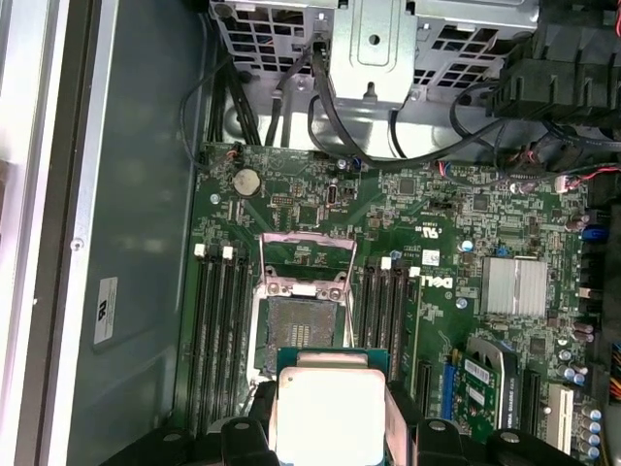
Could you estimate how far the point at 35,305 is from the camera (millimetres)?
Roughly 142 mm.
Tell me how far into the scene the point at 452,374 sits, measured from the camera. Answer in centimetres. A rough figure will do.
28 cm or so.
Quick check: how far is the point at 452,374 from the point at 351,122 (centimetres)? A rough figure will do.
It's about 21 cm.
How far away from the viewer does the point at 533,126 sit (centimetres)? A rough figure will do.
Around 29 cm.
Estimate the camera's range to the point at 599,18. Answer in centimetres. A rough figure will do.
It's roughly 22 cm from the lens.
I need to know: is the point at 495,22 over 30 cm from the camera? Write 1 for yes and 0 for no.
0
